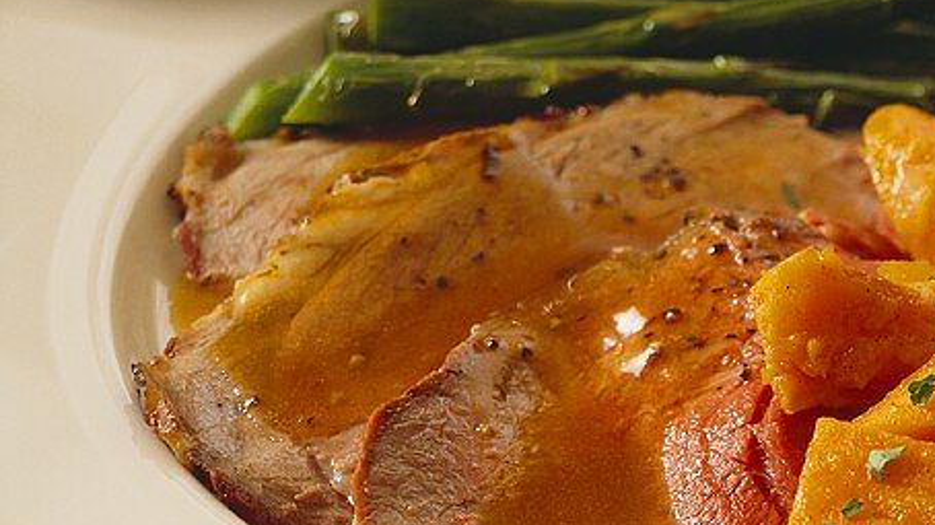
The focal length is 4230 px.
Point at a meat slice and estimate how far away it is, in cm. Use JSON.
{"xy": [452, 278], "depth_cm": 50.4}
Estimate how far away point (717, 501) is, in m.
0.474
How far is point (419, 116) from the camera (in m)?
0.541
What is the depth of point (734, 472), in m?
0.475
